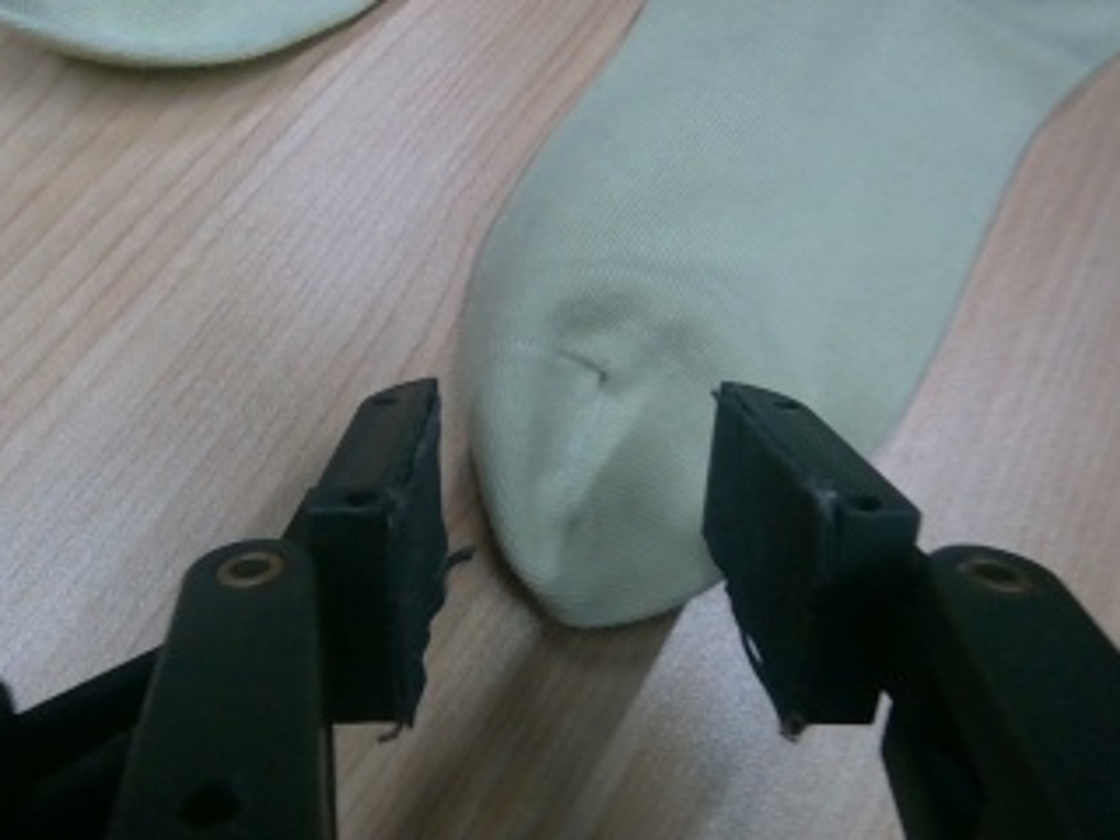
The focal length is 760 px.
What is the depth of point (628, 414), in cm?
11.7
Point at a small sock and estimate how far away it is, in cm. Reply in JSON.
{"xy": [740, 225], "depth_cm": 12.9}
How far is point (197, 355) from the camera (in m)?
0.118
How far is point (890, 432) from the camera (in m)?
0.124
